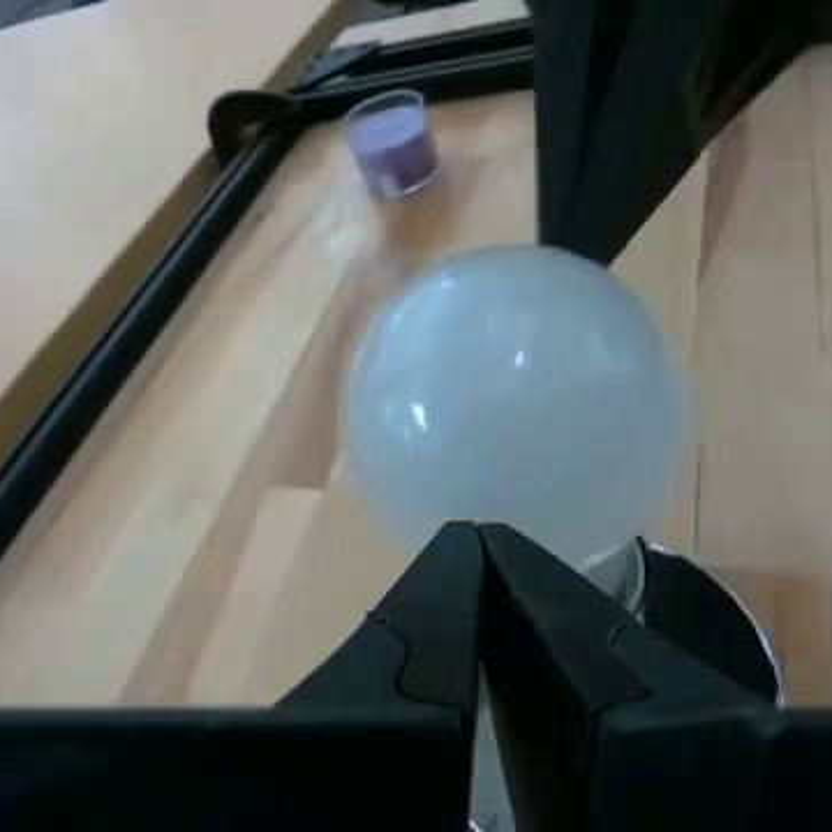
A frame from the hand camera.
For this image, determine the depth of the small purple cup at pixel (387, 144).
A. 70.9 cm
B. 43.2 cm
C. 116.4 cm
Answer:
B.
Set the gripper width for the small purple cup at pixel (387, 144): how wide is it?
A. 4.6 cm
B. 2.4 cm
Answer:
A.
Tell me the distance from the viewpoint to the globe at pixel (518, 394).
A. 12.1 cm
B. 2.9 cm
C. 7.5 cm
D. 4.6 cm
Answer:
A.
